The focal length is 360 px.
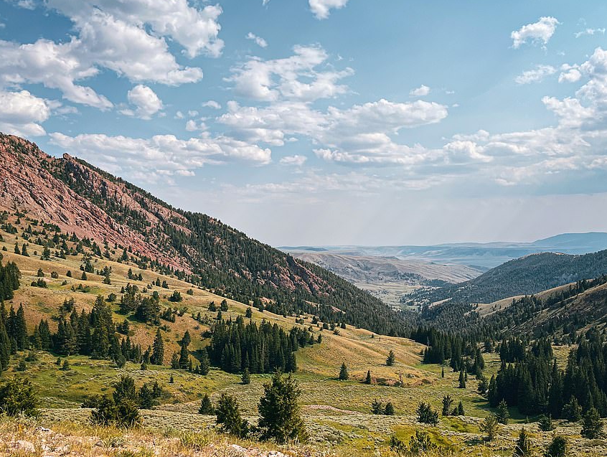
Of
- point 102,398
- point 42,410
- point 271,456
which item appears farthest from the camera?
point 42,410

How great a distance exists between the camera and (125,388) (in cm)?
6073

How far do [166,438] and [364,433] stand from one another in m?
36.7

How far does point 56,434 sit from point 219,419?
18.8 metres

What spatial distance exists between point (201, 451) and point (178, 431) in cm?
891

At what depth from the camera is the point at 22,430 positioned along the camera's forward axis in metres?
20.2

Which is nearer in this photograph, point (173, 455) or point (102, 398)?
point (173, 455)

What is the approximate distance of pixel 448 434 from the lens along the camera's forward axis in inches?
2297

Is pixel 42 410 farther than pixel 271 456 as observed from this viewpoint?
Yes

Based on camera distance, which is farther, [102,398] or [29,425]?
[102,398]

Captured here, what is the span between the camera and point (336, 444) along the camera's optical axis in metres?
37.8

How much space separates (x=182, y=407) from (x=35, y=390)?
28357 millimetres

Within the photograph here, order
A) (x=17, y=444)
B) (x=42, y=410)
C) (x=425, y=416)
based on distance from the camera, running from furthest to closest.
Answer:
(x=425, y=416)
(x=42, y=410)
(x=17, y=444)

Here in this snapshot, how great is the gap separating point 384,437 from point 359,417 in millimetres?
18807

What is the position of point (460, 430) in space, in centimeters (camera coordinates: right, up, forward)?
(3131, -4032, 6886)

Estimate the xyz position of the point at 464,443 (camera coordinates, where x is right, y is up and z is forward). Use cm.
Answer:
(2414, -3243, 5181)

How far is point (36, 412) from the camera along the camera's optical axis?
104 feet

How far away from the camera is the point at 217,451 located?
2115 centimetres

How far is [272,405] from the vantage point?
32104 millimetres

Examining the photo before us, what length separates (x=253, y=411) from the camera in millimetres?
70728

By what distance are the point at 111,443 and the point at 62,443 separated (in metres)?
2.29

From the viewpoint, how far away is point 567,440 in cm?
5479

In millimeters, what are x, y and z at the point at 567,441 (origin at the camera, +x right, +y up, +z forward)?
(40541, -32895, 52446)
